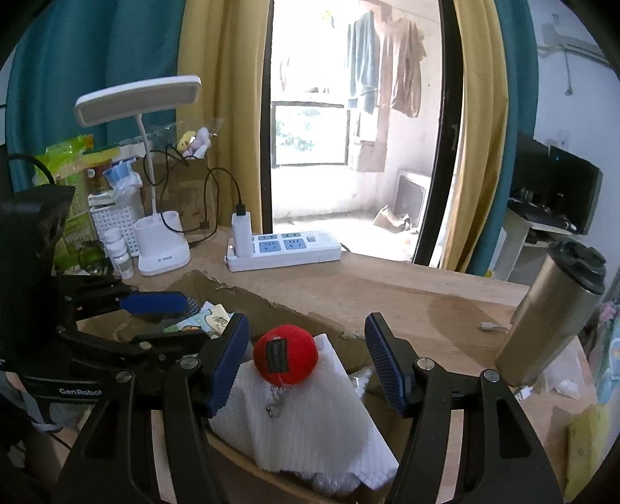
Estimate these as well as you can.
### Which sits further from the lens, the surface at (207,332) or the surface at (287,254)?
surface at (287,254)

### Let me know the depth of the surface at (280,362). Report lengths in mm.
155

### please estimate depth for the surface at (210,271)
Report lengths in mm.
371

### The surface at (279,260) — depth? Report lengths in mm.
379

